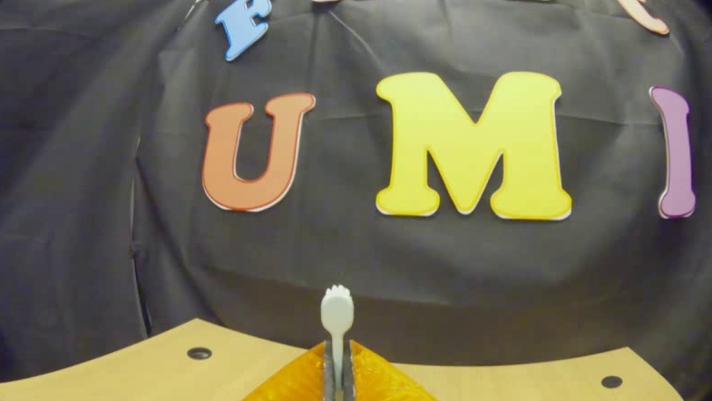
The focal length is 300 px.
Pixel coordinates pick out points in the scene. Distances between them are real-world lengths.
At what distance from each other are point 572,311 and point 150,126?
121.9cm

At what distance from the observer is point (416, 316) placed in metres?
0.516

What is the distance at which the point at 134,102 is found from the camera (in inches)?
28.26

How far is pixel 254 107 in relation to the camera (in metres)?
0.688

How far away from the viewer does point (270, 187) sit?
635mm

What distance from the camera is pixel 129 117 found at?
70.3cm

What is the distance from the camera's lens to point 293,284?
0.593 meters

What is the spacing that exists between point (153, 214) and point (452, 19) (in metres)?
0.970

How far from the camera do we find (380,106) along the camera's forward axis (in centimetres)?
57.5

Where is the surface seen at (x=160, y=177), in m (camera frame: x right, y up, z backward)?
(-0.544, 0.082, -0.675)

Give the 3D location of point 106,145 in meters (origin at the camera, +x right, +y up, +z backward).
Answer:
(-0.787, 0.215, -0.652)

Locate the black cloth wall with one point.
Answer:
(48, 152)

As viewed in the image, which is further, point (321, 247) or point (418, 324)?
point (321, 247)

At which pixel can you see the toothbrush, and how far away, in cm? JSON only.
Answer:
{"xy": [336, 316], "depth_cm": 12.6}

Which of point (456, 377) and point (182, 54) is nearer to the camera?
point (456, 377)

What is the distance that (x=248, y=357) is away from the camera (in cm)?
52.4

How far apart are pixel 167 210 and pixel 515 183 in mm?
823

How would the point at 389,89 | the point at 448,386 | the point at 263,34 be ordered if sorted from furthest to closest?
the point at 263,34, the point at 389,89, the point at 448,386

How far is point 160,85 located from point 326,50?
22.89 inches
